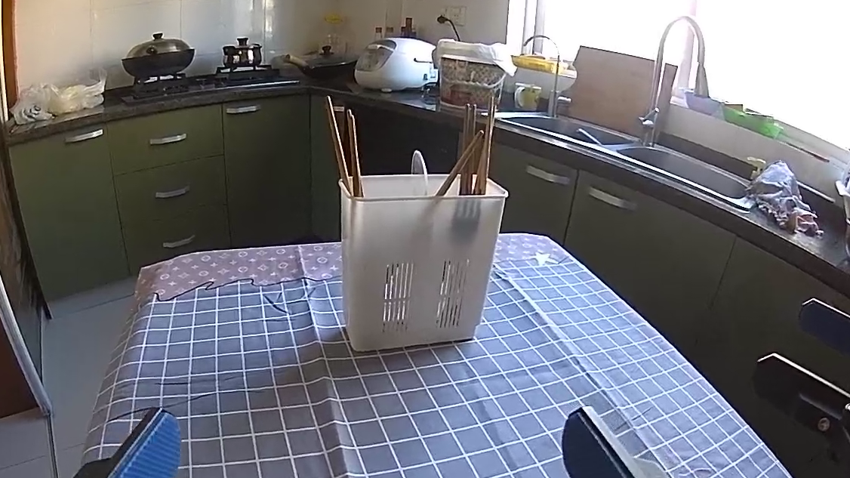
Between the blue-and-white checked cloth and the white slotted utensil holder, the lens is nearest to the blue-and-white checked cloth.
The white slotted utensil holder measures 0.14 m across.
Measured from the camera, the steel sink is 1.12 m away.
